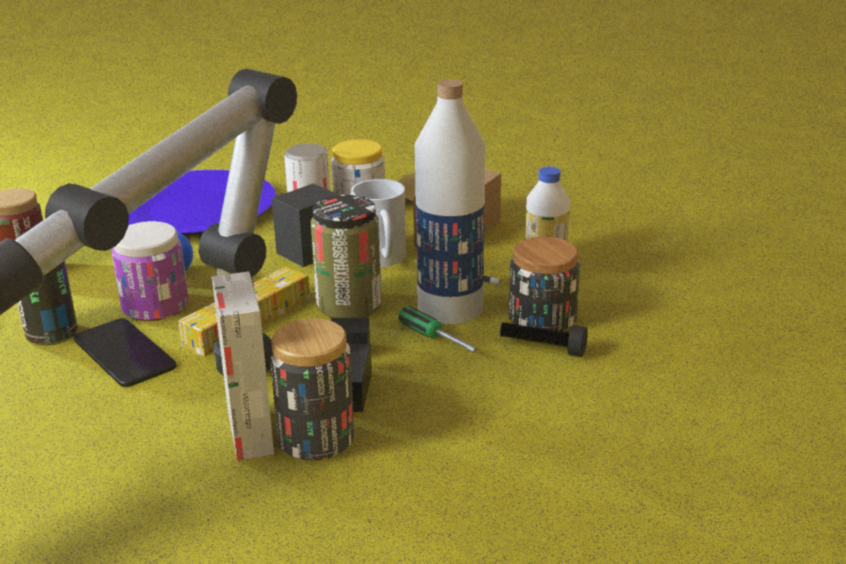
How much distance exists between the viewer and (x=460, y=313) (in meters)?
1.36

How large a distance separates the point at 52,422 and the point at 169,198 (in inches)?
24.92

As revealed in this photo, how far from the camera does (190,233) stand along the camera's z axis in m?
1.63

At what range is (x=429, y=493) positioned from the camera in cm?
106.7

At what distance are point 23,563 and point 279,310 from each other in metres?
0.50

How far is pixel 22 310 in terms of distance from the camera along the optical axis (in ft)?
4.31

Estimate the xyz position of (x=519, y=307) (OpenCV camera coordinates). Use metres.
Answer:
(0.123, 0.032, 1.337)

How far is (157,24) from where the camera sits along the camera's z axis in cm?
281.6

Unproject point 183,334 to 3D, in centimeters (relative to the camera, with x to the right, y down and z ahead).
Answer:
(-30.2, 6.6, 131.7)

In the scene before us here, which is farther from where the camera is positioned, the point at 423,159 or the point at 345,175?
the point at 345,175

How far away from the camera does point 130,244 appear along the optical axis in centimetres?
134.3

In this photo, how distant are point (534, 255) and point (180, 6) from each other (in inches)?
79.52

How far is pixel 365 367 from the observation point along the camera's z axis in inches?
47.43

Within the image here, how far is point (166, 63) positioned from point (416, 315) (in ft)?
4.58

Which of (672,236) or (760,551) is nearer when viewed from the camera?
(760,551)

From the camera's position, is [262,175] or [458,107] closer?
[262,175]

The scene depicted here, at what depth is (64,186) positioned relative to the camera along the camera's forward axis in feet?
3.28
